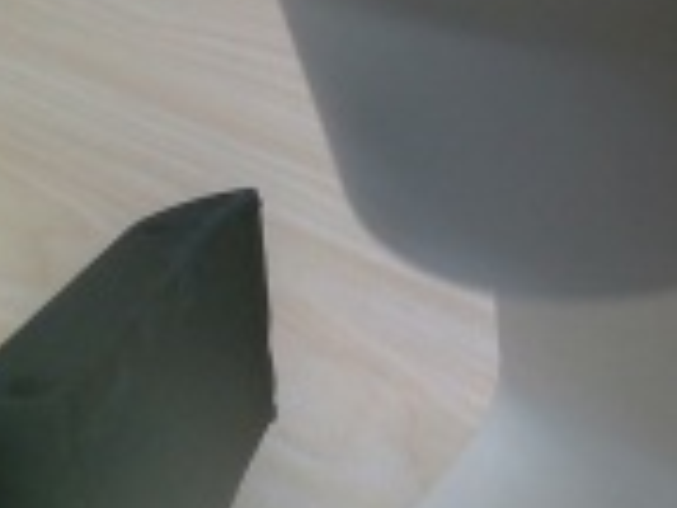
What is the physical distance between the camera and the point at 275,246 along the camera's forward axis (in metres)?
0.310

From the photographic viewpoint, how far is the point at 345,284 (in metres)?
0.290

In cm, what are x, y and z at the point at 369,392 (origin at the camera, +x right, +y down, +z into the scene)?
(0.9, 3.4, 25.6)

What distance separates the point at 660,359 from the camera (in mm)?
186

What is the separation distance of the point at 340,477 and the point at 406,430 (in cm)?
1.9

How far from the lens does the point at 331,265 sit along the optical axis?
29.7 centimetres

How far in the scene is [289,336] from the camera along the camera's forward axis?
27.8cm

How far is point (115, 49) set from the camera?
428mm

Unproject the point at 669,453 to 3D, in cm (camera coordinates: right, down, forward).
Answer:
(6.6, 4.0, 19.7)

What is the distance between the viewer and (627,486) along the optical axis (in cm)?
20.4

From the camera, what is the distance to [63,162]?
36.5 cm

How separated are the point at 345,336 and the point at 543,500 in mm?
81
